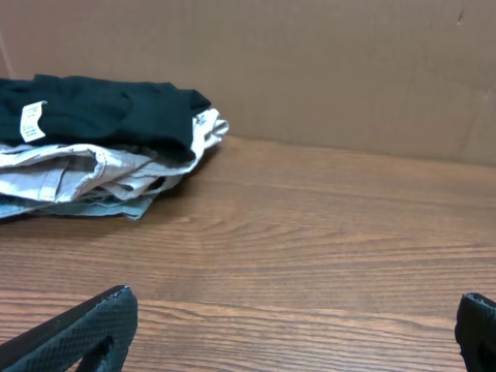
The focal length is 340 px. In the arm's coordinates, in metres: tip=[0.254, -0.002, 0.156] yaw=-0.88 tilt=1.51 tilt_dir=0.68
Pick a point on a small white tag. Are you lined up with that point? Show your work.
Small white tag: pixel (31, 114)
Going straight down, the gripper lands: below the image
Offset right in the image ≈ -0.239 m
Offset up in the image ≈ 0.227 m
Image right, in the arm's axes = (cos(yaw), sin(yaw)) = (cos(-0.88), sin(-0.88)) = (0.637, -0.771)
Image up, in the arm's axes = (-sin(yaw), cos(yaw)) = (0.771, 0.637)
Move = offset right × image right + offset up × image up = -0.239 × (0.637, -0.771) + 0.227 × (0.771, 0.637) = (0.023, 0.329) m
Goal = tip + move = (0.254, -0.002) + (0.023, 0.329) = (0.277, 0.327) m
Length of the move = √(0.023² + 0.329²) = 0.330 m
Lined up (within 0.02 m)? 0.330 ≥ 0.02, so no
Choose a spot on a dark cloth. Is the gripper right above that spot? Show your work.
Dark cloth: pixel (102, 113)
Going straight down, the gripper lands: below the image
Offset right in the image ≈ -0.175 m
Offset up in the image ≈ 0.231 m
Image right, in the arm's axes = (cos(yaw), sin(yaw)) = (cos(-0.88), sin(-0.88)) = (0.637, -0.771)
Image up, in the arm's axes = (-sin(yaw), cos(yaw)) = (0.771, 0.637)
Move = offset right × image right + offset up × image up = -0.175 × (0.637, -0.771) + 0.231 × (0.771, 0.637) = (0.067, 0.282) m
Goal = tip + move = (0.254, -0.002) + (0.067, 0.282) = (0.321, 0.280) m
Length of the move = √(0.067² + 0.282²) = 0.290 m
Lined up (within 0.02 m)? 0.290 ≥ 0.02, so no
